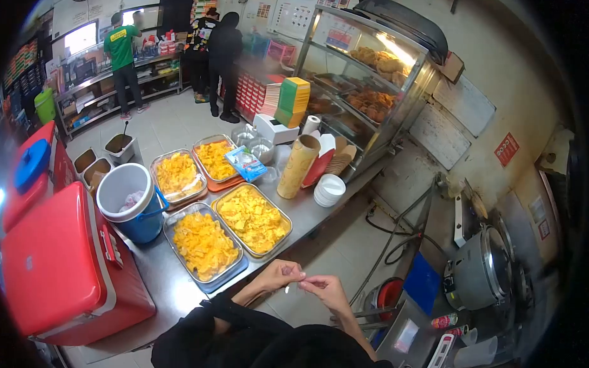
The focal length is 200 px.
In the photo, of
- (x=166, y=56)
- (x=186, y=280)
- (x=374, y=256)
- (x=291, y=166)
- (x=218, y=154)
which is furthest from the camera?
(x=166, y=56)

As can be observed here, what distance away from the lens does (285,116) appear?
94.2 cm

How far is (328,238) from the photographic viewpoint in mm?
1671

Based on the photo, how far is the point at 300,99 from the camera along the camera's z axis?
0.906 m

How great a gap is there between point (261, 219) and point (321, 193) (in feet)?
1.049

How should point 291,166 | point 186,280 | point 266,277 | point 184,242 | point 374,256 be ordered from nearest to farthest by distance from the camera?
point 266,277, point 186,280, point 184,242, point 291,166, point 374,256

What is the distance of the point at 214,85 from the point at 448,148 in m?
2.684

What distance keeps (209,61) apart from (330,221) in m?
2.263

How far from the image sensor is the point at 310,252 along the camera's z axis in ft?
5.303

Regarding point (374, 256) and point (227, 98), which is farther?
point (227, 98)

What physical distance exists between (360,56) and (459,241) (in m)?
1.406

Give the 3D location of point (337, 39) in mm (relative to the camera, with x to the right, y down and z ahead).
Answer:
(462, -1467, 1560)

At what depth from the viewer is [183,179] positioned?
2.486 ft

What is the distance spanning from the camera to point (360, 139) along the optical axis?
1.025m

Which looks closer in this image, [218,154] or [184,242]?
[184,242]

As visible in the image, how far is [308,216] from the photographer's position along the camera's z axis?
0.919 metres

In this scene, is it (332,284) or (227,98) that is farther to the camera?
(227,98)

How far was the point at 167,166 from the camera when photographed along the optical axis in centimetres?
75.8

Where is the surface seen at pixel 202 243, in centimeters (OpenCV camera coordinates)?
(-31.7, 21.0, 60.7)

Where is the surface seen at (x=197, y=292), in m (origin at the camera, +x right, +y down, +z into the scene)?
(-0.319, 0.364, 0.521)

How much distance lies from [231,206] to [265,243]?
19.2 cm

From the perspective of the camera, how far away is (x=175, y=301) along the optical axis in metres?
0.476

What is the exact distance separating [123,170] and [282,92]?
0.783 meters
